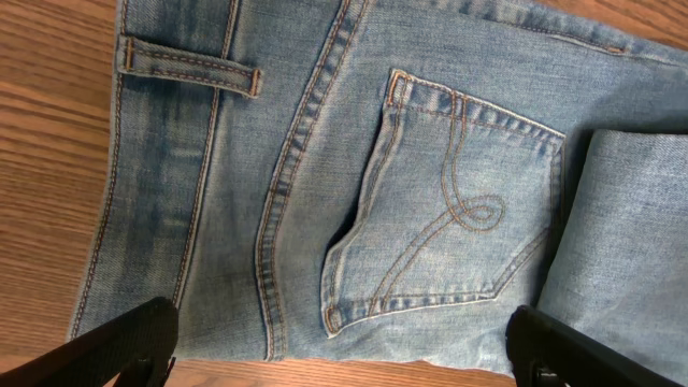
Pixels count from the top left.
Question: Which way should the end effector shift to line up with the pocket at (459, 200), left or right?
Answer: right

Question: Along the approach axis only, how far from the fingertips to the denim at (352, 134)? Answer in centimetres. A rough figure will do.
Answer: 9

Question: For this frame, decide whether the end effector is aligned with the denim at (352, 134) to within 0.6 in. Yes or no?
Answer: no

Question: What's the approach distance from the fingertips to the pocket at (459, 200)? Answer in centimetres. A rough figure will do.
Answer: 11

